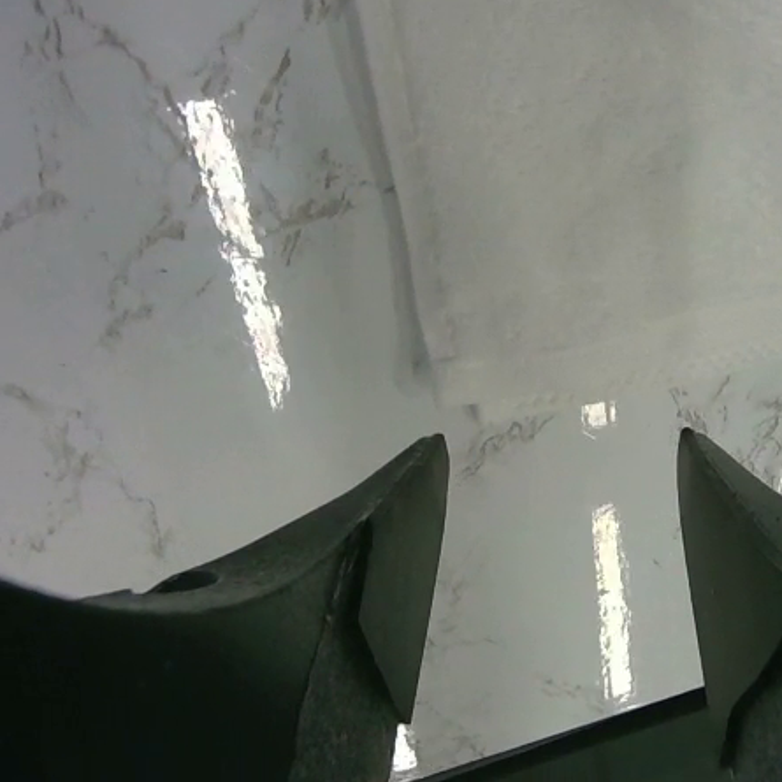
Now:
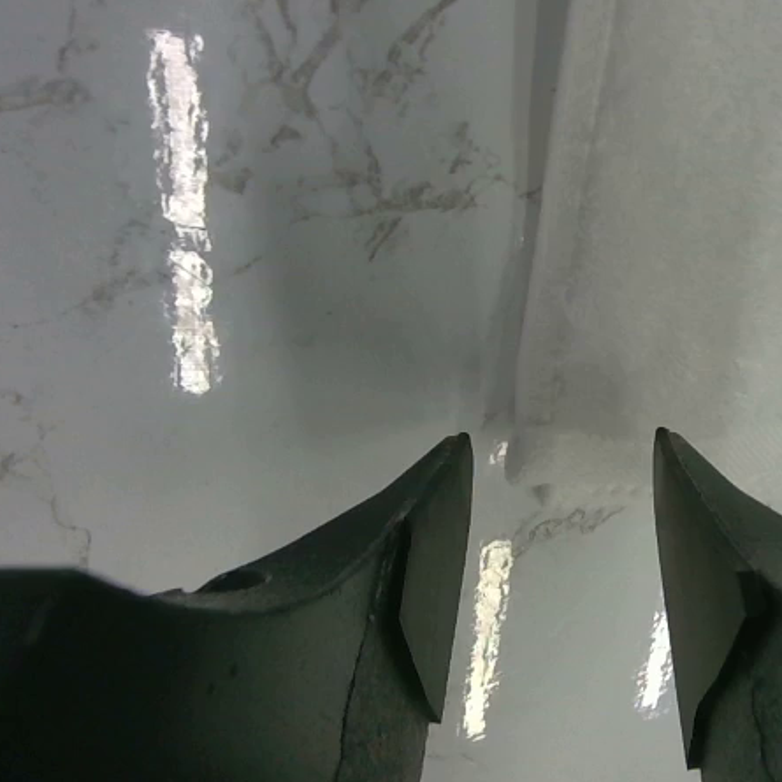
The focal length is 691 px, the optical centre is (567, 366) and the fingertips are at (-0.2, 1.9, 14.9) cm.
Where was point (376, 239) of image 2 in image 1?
[288, 249]
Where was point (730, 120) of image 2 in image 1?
[514, 95]
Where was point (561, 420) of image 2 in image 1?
[463, 353]
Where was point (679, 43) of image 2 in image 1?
[451, 50]
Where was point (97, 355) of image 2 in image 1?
[120, 374]
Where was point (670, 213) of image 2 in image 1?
[490, 176]
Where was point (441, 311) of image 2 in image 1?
[352, 291]
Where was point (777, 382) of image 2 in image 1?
[635, 287]
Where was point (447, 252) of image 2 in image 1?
[342, 246]
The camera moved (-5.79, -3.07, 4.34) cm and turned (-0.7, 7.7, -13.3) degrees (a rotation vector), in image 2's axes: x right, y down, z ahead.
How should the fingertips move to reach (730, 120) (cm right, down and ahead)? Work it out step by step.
Match in image 1: (514, 95)
Lens distortion: small
With the camera's turn undone = (514, 95) rotated by (0.7, -7.7, 13.3) degrees = (486, 66)
Parallax in x = 486 - 730 = -244 px
Pixels from centre = 486 - 567 = -81 px
Depth = (focal length * move right - pixels from centre * move ahead) / parallax = (691 * (-5.79) - (-81) * 4.34) / (-244) = (-4000.89 - (-351.54)) / (-244) = -3649.35 / (-244) = 15.0 cm
Right of the camera = (x - centre x) * depth / focal length = (730 - 567) * 15.0 / 691 = 3.5 cm
Down from the camera = (y - centre y) * depth / focal length = (120 - 366) * 15.0 / 691 = -5.3 cm
Offset = (right, down, depth) - fingertips = (3.5, -5.3, 15.0) - (-0.2, 1.9, 14.9) = (3.7, -7.2, 0.1) cm
Between the fingers? no
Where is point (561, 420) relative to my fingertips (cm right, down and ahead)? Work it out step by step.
Match in image 1: (463, 353)
Lens distortion: small
With the camera's turn undone = (463, 353) rotated by (0.7, -7.7, 13.3) degrees = (373, 309)
Parallax in x = 373 - 561 = -188 px
Pixels from centre = 373 - 567 = -194 px
Depth = (focal length * move right - pixels from centre * move ahead) / parallax = (691 * (-5.79) - (-194) * 4.34) / (-188) = (-4000.89 - (-841.96)) / (-188) = -3158.93 / (-188) = 16.8 cm
Right of the camera = (x - centre x) * depth / focal length = (561 - 567) * 16.8 / 691 = -0.1 cm
Down from the camera = (y - centre y) * depth / focal length = (420 - 366) * 16.8 / 691 = 1.3 cm
Offset = (right, down, depth) - fingertips = (-0.1, 1.3, 16.8) - (-0.2, 1.9, 14.9) = (0.1, -0.6, 1.9) cm
Between the fingers? no
